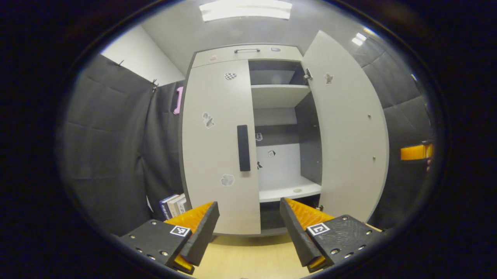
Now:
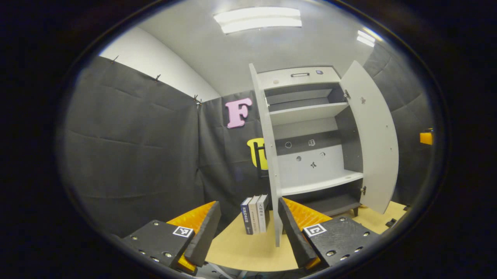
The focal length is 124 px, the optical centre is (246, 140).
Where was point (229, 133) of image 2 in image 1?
[174, 119]
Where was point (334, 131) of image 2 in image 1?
[291, 126]
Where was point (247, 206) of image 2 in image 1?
[166, 204]
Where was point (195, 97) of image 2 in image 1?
[153, 81]
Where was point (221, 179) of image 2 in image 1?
[161, 169]
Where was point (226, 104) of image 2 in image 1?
[178, 88]
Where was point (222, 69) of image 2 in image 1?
[194, 53]
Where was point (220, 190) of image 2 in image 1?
[161, 182]
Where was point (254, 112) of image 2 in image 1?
hidden
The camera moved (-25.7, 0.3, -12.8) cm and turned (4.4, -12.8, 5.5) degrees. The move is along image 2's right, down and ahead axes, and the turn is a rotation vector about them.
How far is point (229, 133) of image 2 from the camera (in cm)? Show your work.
In image 1: (174, 119)
Lens distortion: too large to triangulate
Estimated depth: about 119.7 cm
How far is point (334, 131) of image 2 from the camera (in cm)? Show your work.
In image 1: (291, 126)
Lens distortion: too large to triangulate
Estimated depth: about 72.9 cm
